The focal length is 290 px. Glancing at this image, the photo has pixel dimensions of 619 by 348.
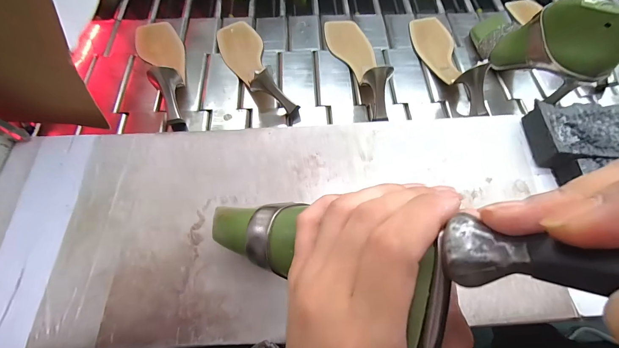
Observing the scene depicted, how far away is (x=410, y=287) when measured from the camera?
0.375ft

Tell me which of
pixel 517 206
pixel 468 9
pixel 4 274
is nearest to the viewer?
pixel 517 206

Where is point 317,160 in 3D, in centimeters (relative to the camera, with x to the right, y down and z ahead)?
(1.0, -1.7, 36.8)

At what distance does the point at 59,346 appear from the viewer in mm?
277

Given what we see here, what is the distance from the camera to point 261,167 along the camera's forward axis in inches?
14.32

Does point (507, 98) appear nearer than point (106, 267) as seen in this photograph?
No

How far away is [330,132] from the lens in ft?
1.264

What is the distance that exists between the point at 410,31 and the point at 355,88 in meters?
0.180

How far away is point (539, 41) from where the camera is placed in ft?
1.405

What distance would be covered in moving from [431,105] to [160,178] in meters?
0.421

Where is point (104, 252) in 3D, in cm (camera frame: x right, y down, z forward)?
(-22.1, 8.5, 31.3)

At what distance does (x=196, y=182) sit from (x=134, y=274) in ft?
0.380

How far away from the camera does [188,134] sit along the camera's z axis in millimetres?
384

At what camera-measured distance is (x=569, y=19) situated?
0.392 meters

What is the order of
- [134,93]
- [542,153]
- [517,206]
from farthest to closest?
[134,93] > [542,153] > [517,206]

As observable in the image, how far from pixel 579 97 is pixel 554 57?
0.146m

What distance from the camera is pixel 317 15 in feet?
1.862

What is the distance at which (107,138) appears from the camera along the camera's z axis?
1.225ft

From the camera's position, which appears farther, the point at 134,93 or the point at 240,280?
the point at 134,93

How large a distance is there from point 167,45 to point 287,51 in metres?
0.210

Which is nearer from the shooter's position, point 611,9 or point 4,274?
point 4,274

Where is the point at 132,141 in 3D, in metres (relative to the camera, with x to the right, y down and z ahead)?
(-0.228, -0.042, 0.372)

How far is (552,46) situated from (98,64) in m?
0.721
